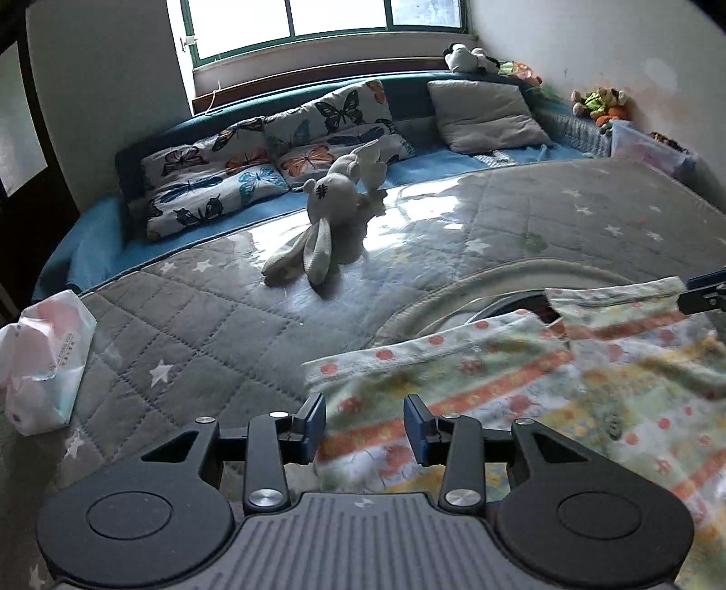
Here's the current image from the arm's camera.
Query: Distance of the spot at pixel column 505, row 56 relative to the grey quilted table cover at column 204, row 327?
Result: 2.657 m
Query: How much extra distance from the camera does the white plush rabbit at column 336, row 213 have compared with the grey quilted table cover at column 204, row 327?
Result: 0.064 m
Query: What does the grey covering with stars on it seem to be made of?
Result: Quilted fabric
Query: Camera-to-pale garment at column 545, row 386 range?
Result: 0.178 m
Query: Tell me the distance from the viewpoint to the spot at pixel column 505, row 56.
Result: 1.723 m
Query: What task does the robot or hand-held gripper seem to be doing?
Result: It seems to be handling a piece of patterned clothing or cloth, perhaps to fold or straighten it.
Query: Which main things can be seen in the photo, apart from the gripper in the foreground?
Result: Patterned cloth, plush rabbit, quilted cover, sofa, cushions, plastic bag, stuffed toys, window
